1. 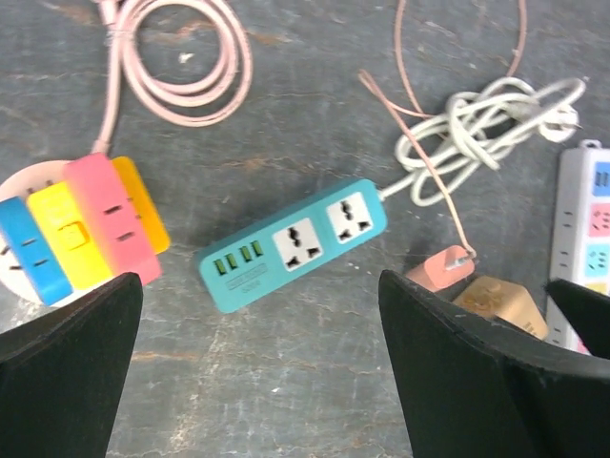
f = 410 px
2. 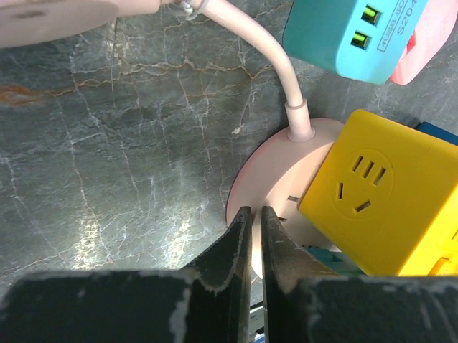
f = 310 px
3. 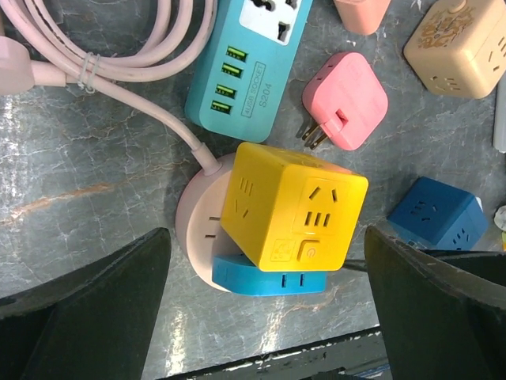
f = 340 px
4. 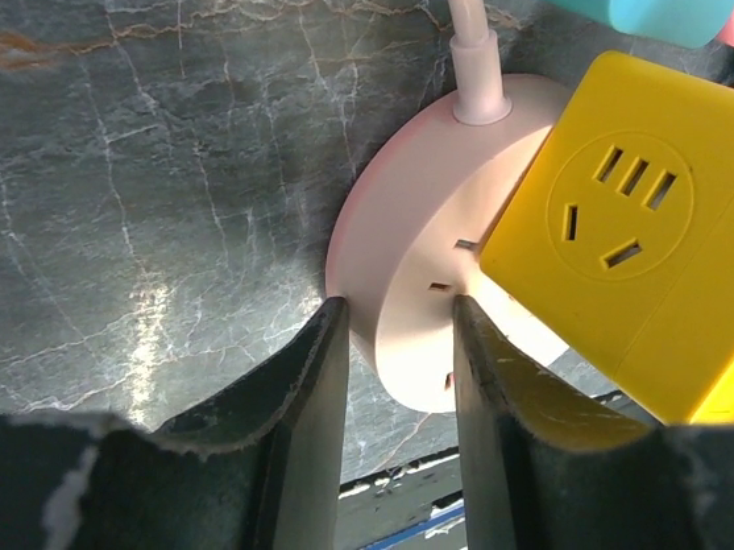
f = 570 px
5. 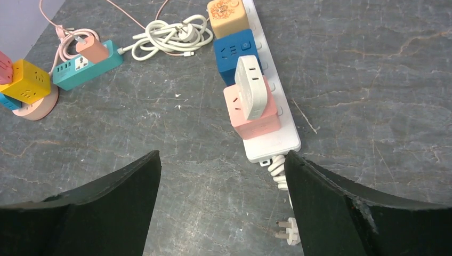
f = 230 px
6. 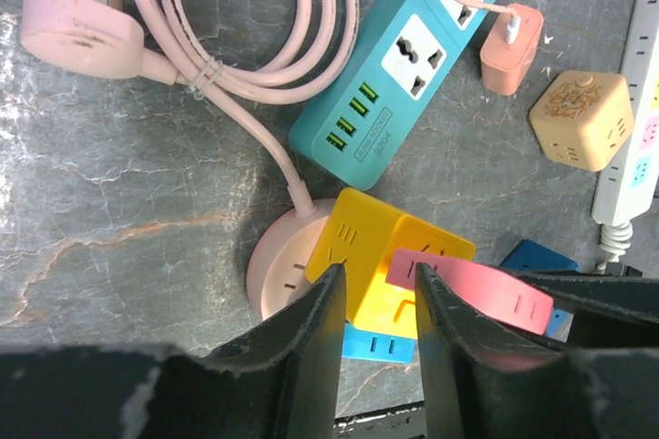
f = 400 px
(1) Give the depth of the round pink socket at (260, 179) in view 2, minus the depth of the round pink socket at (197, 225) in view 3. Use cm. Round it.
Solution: -7 cm
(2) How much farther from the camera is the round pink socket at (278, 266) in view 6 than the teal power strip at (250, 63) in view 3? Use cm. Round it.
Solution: 3 cm
